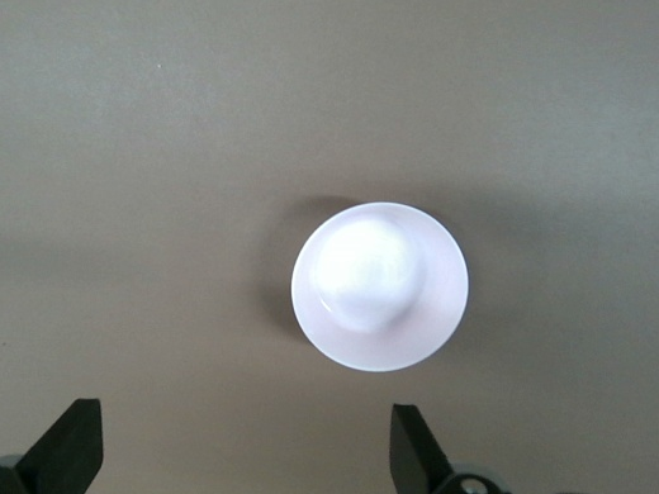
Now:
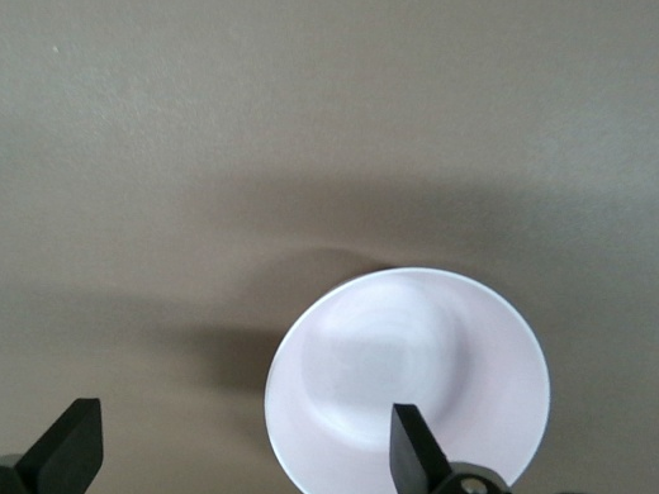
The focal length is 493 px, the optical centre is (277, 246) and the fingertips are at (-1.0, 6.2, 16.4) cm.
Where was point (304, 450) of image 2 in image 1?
[316, 324]
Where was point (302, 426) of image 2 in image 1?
[314, 311]
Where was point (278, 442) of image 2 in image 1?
[300, 314]
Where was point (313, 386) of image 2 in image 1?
[322, 287]
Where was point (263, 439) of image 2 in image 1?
[287, 318]
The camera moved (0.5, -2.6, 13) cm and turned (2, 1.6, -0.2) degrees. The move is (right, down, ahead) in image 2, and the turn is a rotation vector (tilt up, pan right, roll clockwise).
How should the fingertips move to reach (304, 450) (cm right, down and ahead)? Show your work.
Match in image 1: (316, 324)
Lens distortion: small
Corrected for the turn = (316, 324) rotated by (-2, -1.6, 0.2) degrees = (302, 342)
Shift in y = 342 - 450 = -108 px
Pixels from centre = 342 - 246 = 96 px
Depth = (focal length × move down - pixels from centre × move ahead) / shift = (493 × (-2.6) - 96 × 13) / (-108) = (-1281.8 - 1248) / (-108) = -2529.8 / (-108) = 23.4 cm
Right of the camera = (x - centre x) × depth / focal length = (304 - 277) × 23.4 / 493 = 1.3 cm
Down from the camera = (y - centre y) × depth / focal length = (450 - 246) × 23.4 / 493 = 9.7 cm
From the fingertips = (right, down, depth) - fingertips = (1.3, 9.7, 23.4) - (-1.0, 6.2, 16.4) = (2.3, 3.5, 7.0) cm
Is that point where the fingertips would close? no
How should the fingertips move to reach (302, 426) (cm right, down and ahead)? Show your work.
Match in image 1: (314, 311)
Lens distortion: small
Corrected for the turn = (314, 311) rotated by (-2, -1.6, 0.2) degrees = (300, 329)
Shift in y = 329 - 426 = -97 px
Pixels from centre = 329 - 246 = 83 px
Depth = (focal length × move down - pixels from centre × move ahead) / shift = (493 × (-2.6) - 83 × 13) / (-97) = (-1281.8 - 1079) / (-97) = -2360.8 / (-97) = 24.3 cm
Right of the camera = (x - centre x) × depth / focal length = (302 - 277) × 24.3 / 493 = 1.2 cm
Down from the camera = (y - centre y) × depth / focal length = (426 - 246) × 24.3 / 493 = 8.9 cm
From the fingertips = (right, down, depth) - fingertips = (1.2, 8.9, 24.3) - (-1.0, 6.2, 16.4) = (2.2, 2.7, 7.9) cm
Is that point where the fingertips would close? no
